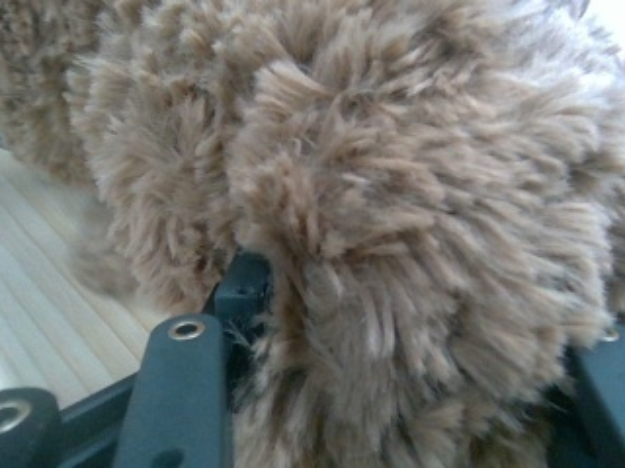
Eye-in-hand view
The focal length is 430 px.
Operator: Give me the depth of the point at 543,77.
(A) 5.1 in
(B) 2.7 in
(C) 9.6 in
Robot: B
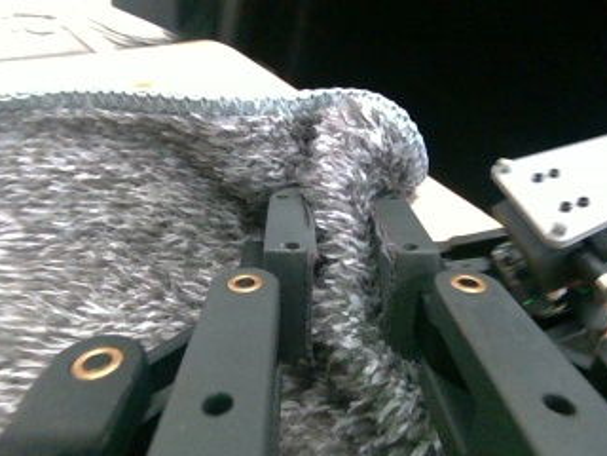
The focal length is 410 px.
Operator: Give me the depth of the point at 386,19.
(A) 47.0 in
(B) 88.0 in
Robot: A
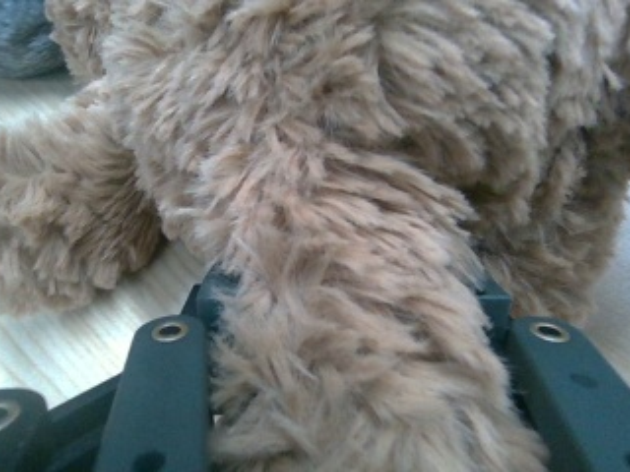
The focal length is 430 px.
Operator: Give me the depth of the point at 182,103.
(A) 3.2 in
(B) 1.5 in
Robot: A
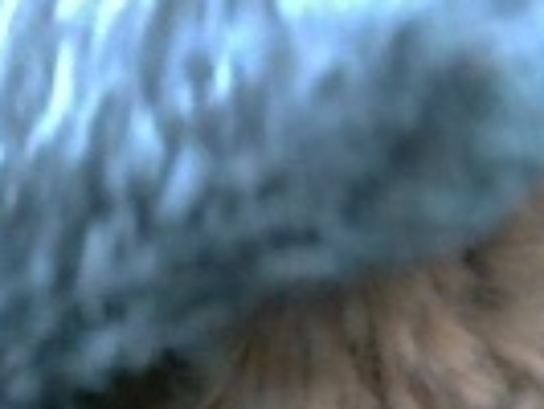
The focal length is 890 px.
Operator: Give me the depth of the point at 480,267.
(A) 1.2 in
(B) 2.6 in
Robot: B
